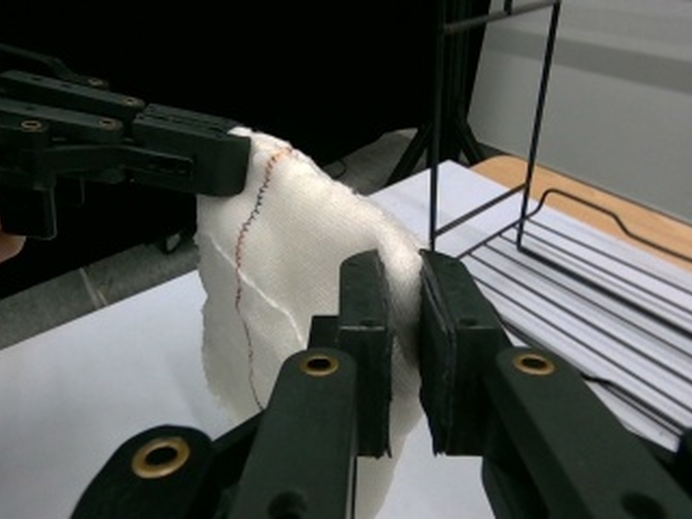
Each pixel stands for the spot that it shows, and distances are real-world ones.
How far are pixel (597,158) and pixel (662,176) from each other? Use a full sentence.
The direct distance between pixel (597,158) and pixel (662,176) works out to 0.6 ft.
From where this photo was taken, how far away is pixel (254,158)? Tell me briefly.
The camera is separated from pixel (254,158) by 0.6 ft.
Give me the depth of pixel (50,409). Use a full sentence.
In this image, the depth of pixel (50,409) is roughly 1.0 ft.
